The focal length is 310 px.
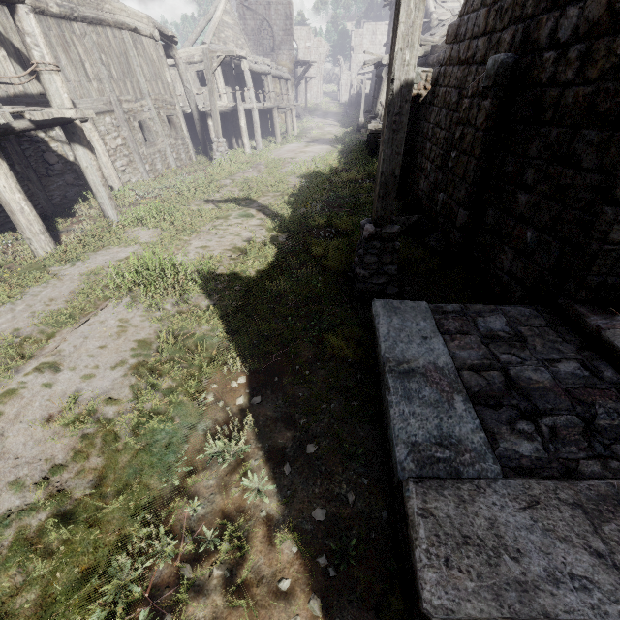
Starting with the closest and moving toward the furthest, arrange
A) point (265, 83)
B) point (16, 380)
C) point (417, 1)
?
1. point (417, 1)
2. point (16, 380)
3. point (265, 83)

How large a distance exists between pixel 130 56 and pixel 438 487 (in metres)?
17.4

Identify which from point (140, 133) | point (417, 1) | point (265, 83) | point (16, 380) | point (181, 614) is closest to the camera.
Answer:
point (181, 614)

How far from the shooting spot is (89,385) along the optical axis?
359 cm

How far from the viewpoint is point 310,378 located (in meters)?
3.96

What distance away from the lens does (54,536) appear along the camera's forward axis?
2.40 m

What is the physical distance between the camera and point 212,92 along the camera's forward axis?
14898 millimetres

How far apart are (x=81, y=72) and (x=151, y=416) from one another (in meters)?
12.8

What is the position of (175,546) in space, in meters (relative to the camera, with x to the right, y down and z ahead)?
(-1.09, 1.93, 2.52)

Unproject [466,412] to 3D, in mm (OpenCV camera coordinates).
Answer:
(1362, 890, 2699)

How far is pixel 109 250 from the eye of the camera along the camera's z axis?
22.0ft

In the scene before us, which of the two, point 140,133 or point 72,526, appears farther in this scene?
point 140,133

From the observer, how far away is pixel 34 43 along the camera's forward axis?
6.62 meters

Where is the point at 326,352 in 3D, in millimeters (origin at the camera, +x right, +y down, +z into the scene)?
(230, 572, 4211)

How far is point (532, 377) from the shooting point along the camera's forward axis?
3.10 m

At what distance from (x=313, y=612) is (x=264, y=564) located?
0.47 m

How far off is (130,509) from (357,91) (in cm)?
5769

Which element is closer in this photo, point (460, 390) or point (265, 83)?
point (460, 390)

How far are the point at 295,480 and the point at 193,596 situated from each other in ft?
3.60

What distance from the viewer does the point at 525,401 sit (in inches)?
112

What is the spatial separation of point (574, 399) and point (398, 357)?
1.60 meters

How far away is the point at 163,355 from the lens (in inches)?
159

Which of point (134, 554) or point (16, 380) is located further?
point (16, 380)
